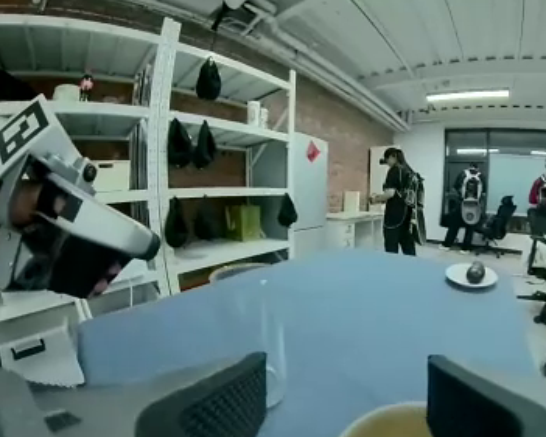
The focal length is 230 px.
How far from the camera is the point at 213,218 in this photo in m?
1.448

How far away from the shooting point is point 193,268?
1427 mm

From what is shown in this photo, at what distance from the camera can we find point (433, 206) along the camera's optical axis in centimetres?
409.5

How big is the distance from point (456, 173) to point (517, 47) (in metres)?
2.818

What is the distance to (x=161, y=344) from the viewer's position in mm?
314

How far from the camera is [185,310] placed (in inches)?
16.51

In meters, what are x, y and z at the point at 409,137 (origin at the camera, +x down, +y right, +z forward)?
(-1.839, 2.840, 4.355)

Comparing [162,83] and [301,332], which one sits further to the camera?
[162,83]

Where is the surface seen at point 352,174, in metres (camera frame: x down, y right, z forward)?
(-0.723, 1.244, 3.600)

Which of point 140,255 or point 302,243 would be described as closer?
point 140,255

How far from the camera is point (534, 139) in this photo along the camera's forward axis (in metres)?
2.509

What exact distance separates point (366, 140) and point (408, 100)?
1.175 m

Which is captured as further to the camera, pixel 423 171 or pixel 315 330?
pixel 423 171

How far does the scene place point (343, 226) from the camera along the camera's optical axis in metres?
2.626

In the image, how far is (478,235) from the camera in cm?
318.0

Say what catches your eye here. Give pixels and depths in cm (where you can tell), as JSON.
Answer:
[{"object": "clear glass", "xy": [268, 344]}, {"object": "white plate", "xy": [455, 279], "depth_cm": 41.0}]

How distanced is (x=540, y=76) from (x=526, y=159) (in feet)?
6.479

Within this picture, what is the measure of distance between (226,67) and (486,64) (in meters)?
3.028
